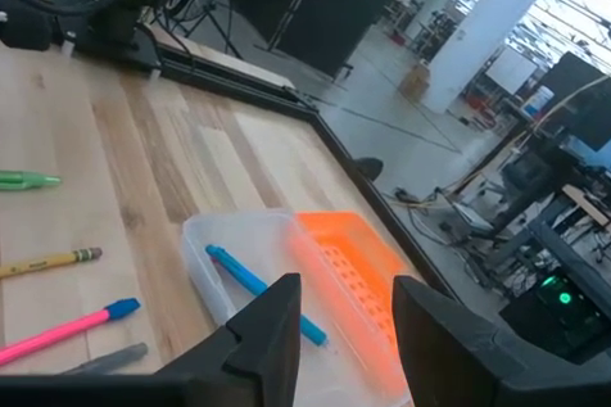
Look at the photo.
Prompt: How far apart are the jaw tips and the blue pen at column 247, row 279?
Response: Around 271mm, I'd say.

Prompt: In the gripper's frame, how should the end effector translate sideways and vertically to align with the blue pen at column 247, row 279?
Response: It's 66mm left and 124mm down in the gripper's frame.

